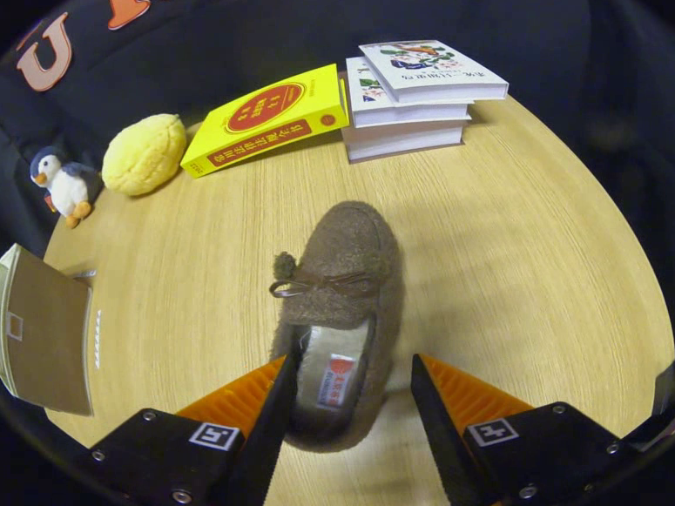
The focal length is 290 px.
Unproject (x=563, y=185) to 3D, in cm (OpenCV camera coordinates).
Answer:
(26.0, -8.8, 24.7)

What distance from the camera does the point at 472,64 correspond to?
26.3 cm

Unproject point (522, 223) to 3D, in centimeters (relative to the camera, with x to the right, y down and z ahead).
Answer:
(18.4, -3.3, 24.3)

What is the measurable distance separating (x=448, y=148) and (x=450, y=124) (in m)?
0.036

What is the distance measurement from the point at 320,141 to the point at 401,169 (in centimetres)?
13.3

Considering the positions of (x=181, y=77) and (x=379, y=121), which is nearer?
(x=379, y=121)

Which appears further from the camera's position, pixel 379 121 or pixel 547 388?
pixel 379 121

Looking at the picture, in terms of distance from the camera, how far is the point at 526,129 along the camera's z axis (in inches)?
11.83

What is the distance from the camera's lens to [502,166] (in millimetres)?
279

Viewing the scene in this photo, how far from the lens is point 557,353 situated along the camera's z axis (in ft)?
0.596

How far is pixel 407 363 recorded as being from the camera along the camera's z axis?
0.215 m

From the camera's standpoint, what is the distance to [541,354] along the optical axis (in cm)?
18.6

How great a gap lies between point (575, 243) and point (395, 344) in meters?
0.216

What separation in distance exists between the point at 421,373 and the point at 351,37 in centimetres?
61.4

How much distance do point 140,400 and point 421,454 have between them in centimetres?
31.9

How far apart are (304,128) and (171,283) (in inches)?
10.94

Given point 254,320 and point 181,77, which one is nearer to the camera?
point 254,320

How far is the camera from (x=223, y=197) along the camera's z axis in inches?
14.00

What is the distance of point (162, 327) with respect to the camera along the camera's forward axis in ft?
0.936

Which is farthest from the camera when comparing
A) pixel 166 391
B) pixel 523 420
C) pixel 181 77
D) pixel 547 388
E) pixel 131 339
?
pixel 181 77

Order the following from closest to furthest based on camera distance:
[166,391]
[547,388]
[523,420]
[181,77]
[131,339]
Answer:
[523,420]
[547,388]
[166,391]
[131,339]
[181,77]

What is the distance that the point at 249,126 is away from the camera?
1.140 ft

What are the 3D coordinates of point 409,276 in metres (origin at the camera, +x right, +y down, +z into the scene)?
(0.064, 0.024, 0.249)
